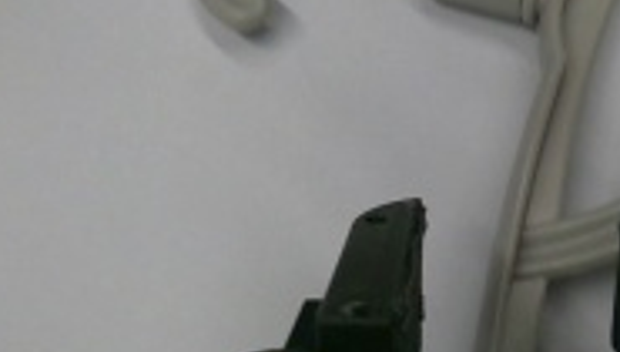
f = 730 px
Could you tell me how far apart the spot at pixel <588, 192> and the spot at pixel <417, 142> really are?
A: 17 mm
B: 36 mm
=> B
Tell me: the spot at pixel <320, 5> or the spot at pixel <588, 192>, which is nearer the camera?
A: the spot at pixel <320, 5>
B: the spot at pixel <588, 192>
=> B
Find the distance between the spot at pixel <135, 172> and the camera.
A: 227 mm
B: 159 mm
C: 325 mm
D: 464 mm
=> B
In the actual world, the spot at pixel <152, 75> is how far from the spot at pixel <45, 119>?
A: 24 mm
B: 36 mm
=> A
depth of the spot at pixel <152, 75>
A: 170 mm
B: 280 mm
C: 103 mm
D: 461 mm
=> A
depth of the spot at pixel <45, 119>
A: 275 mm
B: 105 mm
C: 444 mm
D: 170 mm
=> D
